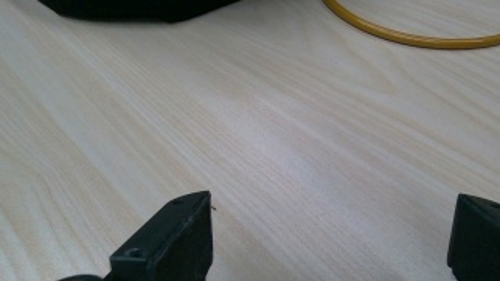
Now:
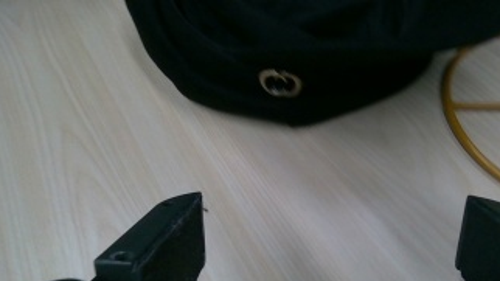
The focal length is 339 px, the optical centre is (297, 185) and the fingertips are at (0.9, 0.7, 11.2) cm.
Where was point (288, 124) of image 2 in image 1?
[165, 22]
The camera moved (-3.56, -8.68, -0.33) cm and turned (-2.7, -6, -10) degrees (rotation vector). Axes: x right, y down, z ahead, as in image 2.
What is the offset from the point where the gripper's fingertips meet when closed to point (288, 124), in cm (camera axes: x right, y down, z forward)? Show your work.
Same point in image 1: (165, 22)
Lens distortion: small
Corrected for the turn = (165, 22) rotated by (2.7, 6, 10) degrees = (233, -10)
Disparity in y = -10 - 124 = -134 px
Pixels from centre = -10 - 185 = -195 px
Depth = (focal length * move down - pixels from centre * move ahead) / disparity = (339 * (-8.68) - (-195) * (-0.33)) / (-134) = (-2942.52 - 64.35) / (-134) = -3006.87 / (-134) = 22.4 cm
Right of the camera = (x - centre x) * depth / focal length = (288 - 297) * 22.4 / 339 = -0.6 cm
Down from the camera = (y - centre y) * depth / focal length = (124 - 185) * 22.4 / 339 = -4.0 cm
Offset = (right, down, depth) - fingertips = (-0.6, -4.0, 22.4) - (0.9, 0.7, 11.2) = (-1.5, -4.7, 11.2) cm
Between the fingers? no
